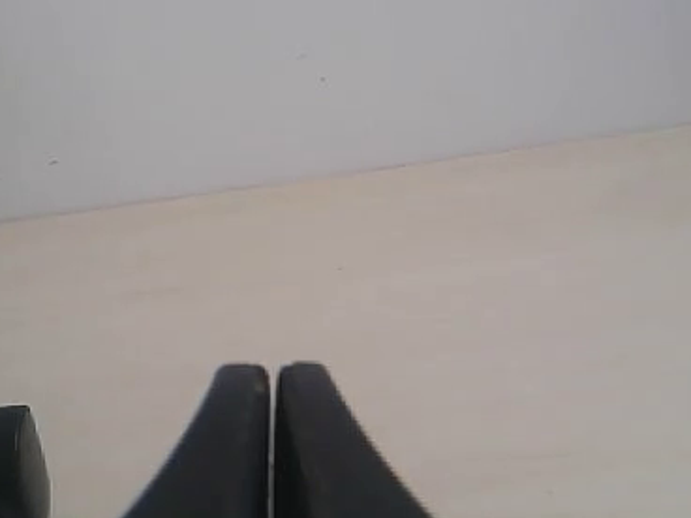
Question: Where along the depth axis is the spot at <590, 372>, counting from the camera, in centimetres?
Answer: 48.2

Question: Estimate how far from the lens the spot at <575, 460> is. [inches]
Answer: 16.9

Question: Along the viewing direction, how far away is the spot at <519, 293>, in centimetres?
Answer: 54.9

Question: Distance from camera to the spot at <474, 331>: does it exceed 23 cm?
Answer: yes

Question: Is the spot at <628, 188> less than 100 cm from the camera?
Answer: yes

